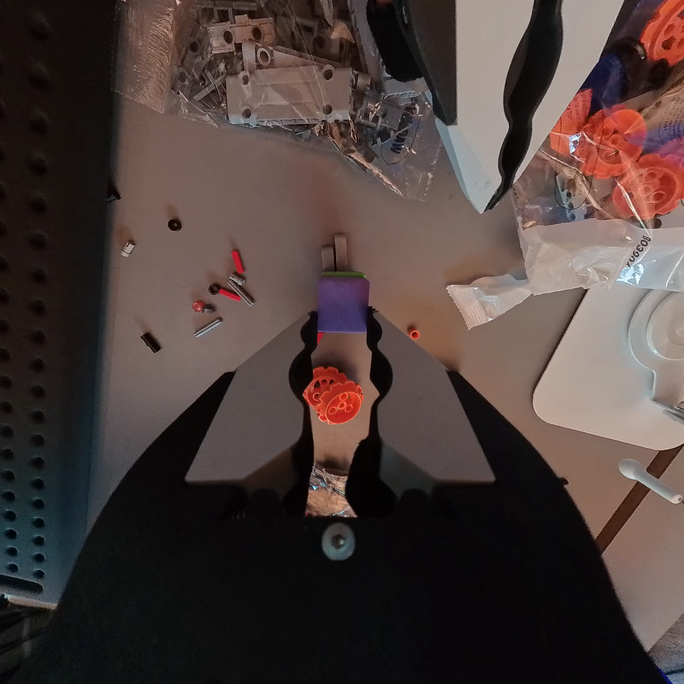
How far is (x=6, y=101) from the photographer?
0.16 m

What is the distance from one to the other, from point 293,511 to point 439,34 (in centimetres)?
31.5

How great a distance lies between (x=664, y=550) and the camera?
0.32 m

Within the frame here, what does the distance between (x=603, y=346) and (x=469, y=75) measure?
242 millimetres

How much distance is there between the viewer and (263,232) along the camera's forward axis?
0.21m

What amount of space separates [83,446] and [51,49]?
0.26 m

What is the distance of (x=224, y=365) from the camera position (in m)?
0.23

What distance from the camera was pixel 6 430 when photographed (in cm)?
22.0

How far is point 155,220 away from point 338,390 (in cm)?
17.5

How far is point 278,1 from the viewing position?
15.5cm

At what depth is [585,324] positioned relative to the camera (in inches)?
9.15

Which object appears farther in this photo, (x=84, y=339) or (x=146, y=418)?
(x=146, y=418)

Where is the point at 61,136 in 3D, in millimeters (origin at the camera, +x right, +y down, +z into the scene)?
(-160, -118, 165)

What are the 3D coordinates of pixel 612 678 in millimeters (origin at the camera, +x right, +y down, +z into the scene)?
(34, 43, 37)

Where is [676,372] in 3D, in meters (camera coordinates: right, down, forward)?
(0.282, 0.025, 0.244)

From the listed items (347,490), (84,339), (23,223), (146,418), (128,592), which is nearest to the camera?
(128,592)

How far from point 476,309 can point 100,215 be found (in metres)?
0.27

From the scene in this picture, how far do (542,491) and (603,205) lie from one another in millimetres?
212

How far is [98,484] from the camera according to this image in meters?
0.26

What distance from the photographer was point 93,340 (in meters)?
0.21

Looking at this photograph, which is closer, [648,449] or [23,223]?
[23,223]

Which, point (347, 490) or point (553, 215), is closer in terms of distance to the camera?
point (553, 215)

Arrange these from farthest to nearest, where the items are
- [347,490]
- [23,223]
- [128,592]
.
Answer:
[347,490], [23,223], [128,592]
